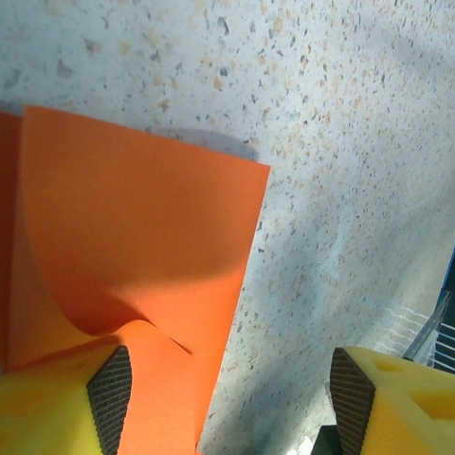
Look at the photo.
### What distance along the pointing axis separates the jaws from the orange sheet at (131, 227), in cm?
0.7 centimeters

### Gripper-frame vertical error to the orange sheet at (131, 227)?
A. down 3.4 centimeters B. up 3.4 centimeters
B. up 3.4 centimeters

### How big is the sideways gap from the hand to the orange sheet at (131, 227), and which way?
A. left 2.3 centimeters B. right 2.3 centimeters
A. left 2.3 centimeters

